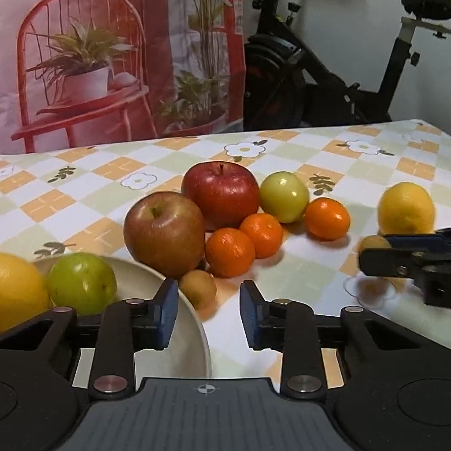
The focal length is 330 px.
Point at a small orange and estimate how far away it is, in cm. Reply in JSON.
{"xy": [229, 250], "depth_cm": 24.7}
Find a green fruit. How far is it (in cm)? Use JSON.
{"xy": [80, 282], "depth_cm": 20.7}
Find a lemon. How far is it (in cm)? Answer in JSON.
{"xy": [6, 290], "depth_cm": 18.9}
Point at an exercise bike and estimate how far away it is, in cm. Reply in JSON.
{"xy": [280, 99], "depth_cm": 142.9}
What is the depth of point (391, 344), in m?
0.079
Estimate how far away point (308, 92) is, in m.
1.373
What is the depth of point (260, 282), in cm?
26.0
